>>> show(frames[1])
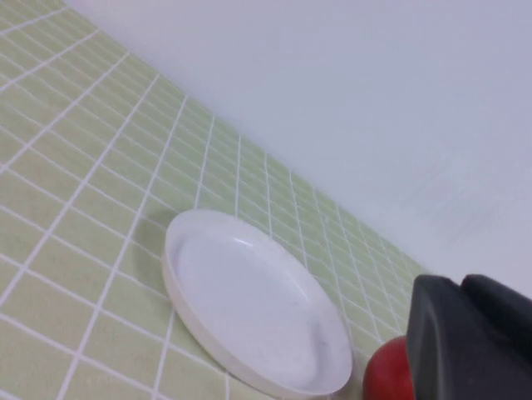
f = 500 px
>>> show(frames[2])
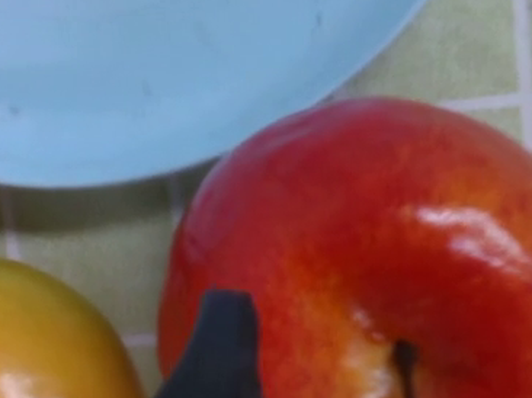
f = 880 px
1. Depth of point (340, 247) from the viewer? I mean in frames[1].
approximately 27.0 inches
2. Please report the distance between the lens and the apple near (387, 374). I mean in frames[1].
approximately 15.7 inches
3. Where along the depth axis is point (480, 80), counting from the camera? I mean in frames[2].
approximately 8.2 inches
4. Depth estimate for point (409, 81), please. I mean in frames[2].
approximately 8.1 inches
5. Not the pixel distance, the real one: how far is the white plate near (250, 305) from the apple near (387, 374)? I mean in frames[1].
approximately 4.7 inches
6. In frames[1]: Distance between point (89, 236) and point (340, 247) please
approximately 15.9 inches
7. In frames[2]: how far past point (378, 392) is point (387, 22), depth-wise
approximately 2.3 inches
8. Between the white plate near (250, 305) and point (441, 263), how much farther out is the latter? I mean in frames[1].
approximately 18.3 inches
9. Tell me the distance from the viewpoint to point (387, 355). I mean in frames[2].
approximately 5.2 inches
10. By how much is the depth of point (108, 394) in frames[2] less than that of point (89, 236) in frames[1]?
7.4 inches
